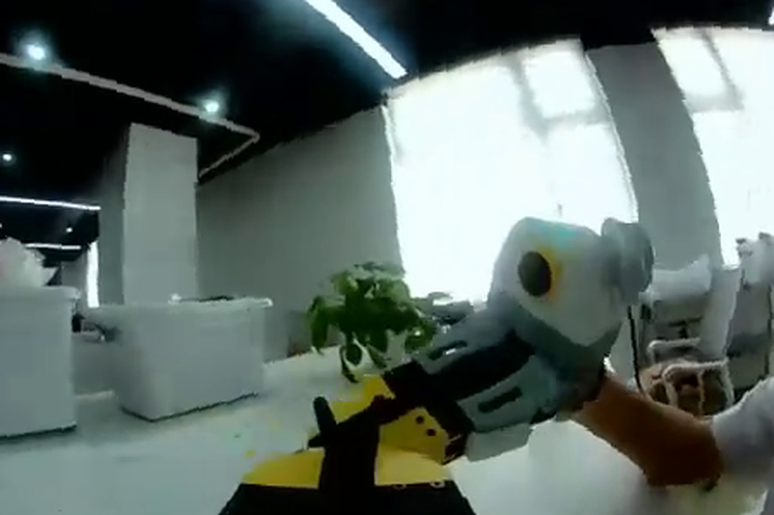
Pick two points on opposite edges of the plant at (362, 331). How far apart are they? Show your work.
True size ≈ 30.0 cm
Edge pixels: (340, 360), (403, 280)
Apparent size = √((403 − 340)² + (360 − 280)²) = 102 px
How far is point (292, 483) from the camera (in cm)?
8.1
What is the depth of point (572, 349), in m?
0.149
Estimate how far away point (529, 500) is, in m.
0.276
